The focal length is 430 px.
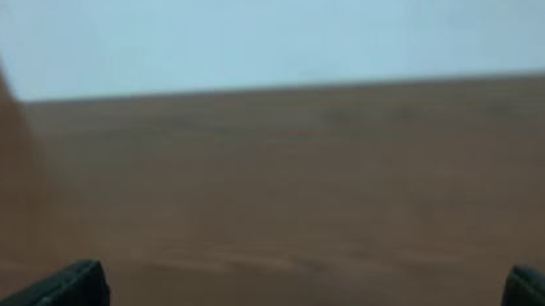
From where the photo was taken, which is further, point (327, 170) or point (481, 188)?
point (327, 170)

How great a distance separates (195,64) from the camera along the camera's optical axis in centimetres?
61.5

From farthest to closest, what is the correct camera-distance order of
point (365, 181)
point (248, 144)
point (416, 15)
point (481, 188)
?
point (416, 15) > point (248, 144) > point (365, 181) > point (481, 188)

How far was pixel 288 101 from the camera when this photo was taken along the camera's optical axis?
564mm

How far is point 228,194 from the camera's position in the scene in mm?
415

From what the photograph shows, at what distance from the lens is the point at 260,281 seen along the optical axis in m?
0.32

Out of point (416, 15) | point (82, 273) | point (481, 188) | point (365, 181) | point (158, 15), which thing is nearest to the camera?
point (82, 273)

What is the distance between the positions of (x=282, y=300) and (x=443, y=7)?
0.41 m

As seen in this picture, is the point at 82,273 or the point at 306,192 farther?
the point at 306,192

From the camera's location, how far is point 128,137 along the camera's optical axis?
543 millimetres

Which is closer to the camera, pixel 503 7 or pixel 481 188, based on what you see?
pixel 481 188

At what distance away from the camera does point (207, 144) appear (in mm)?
502

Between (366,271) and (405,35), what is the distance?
35.0cm

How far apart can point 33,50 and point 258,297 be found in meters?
0.54

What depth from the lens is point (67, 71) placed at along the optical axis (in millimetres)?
656

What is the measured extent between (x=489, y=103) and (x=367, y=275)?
11.74 inches

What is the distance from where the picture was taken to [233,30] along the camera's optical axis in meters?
0.58

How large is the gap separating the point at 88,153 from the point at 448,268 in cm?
42.2

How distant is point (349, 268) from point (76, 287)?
9.99 inches

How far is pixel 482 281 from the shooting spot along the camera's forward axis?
11.31 inches

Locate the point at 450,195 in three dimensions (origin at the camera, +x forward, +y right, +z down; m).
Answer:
(0.364, 0.156, 0.037)

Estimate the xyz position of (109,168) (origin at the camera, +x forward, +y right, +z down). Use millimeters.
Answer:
(488, -181, 16)

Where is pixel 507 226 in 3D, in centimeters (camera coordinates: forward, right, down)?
(32.4, 18.6, 5.8)
